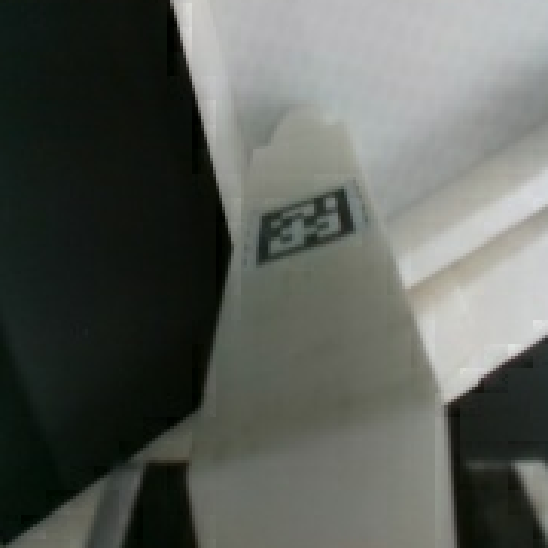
[INFO] estimated depth of the point at (284, 74) (meters): 0.173
[INFO] sensor-to-point at (196, 330) distance (meters): 0.194
[INFO] the point at (540, 309) z distance from camera (meters): 0.157
[INFO] range the point at (540, 309) to the point at (196, 330) (meters): 0.125
[INFO] distance from camera to the point at (168, 333) (meters): 0.195
